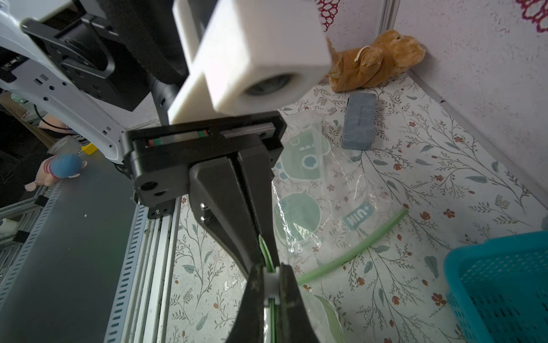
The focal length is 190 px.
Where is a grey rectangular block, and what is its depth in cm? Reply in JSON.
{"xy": [359, 121], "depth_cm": 47.6}
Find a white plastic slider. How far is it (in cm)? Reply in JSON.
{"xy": [271, 283], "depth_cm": 8.8}
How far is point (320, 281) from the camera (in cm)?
34.9
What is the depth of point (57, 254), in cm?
51.9
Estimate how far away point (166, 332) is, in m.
0.362
